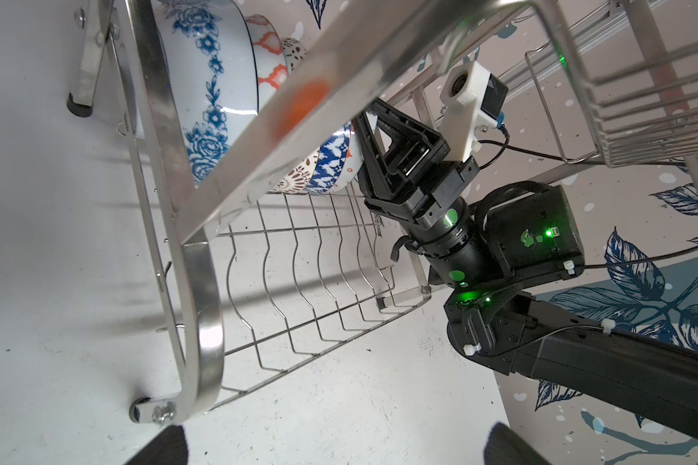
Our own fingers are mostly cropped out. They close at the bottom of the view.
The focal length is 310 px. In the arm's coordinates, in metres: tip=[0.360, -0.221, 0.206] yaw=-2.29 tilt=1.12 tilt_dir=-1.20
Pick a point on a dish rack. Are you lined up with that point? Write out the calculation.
Dish rack: at (325, 310)
Where the gripper would land if lowered straight down: (145, 433)
Offset right in the image ≈ 0.165 m
Offset up in the image ≈ 0.118 m
Image right, in the arm's axes = (cos(yaw), sin(yaw)) = (cos(-2.29), sin(-2.29)) = (-0.659, -0.752)
Image up, in the arm's axes = (-sin(yaw), cos(yaw)) = (0.752, -0.659)
Move = offset right × image right + offset up × image up = 0.165 × (-0.659, -0.752) + 0.118 × (0.752, -0.659) = (-0.020, -0.202) m
New position = tip + move = (0.360, -0.221) + (-0.020, -0.202) = (0.340, -0.423) m
Distance to move = √((-0.020)² + (-0.202)²) = 0.203 m
Lined up (within 0.02 m)? 0.203 ≥ 0.02, so no
